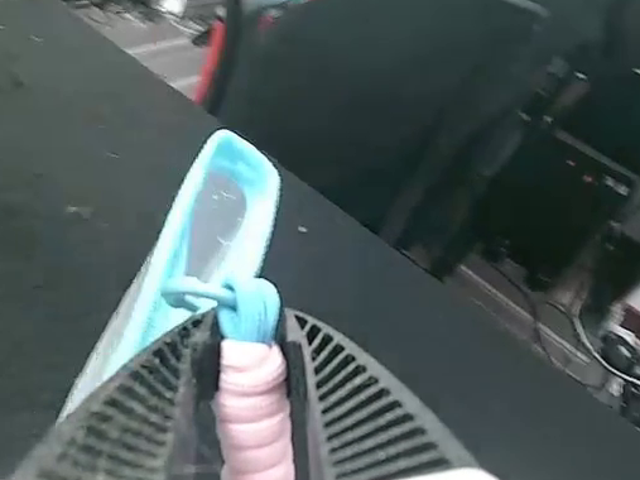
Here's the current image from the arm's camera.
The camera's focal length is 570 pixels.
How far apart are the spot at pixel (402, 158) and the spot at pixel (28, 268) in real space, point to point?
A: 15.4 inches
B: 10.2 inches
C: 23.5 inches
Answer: C
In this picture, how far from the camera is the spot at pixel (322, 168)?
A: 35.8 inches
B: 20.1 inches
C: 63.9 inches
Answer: A
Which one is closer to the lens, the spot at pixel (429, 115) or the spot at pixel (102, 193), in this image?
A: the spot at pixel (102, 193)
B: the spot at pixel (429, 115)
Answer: A
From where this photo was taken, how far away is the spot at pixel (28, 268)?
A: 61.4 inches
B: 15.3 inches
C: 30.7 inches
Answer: B
